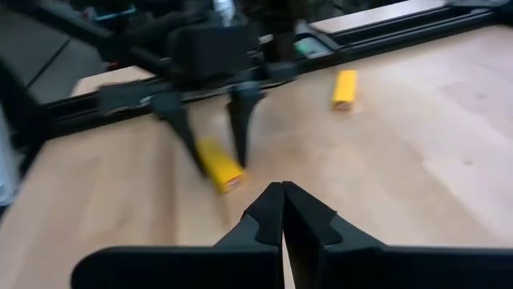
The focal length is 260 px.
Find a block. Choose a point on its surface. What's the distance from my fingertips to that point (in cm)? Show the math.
Where the fingertips would meet: at (283, 190), depth ≈ 10.9 cm
Block: at (218, 164), depth ≈ 25.7 cm
Ahead = object depth − fingertip depth = 25.7 − 10.9 = 14.8 cm
Right of the fingertips ≈ -5.0 cm
Down from the fingertips ≈ -0.1 cm
Total distance = √(ahead² + right² + down²) = √(14.8² + (-5.0)² + (-0.1)²) = 15.6 cm
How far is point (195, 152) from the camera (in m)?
0.25
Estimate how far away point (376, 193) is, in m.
0.23
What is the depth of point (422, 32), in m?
0.40
